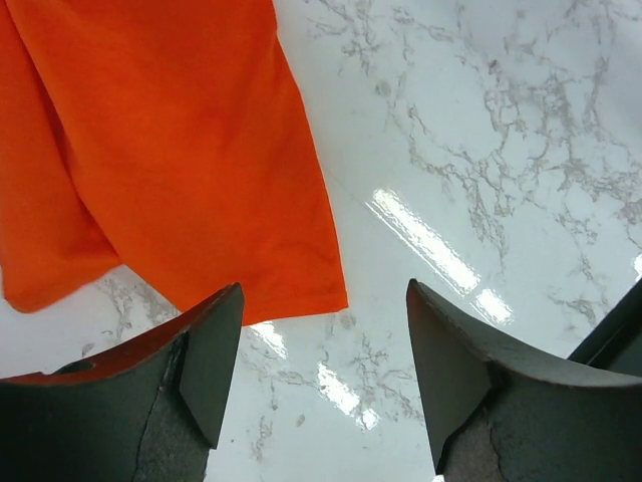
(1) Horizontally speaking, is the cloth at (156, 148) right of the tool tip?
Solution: Nope.
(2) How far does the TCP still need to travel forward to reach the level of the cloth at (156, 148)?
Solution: 15.1cm.
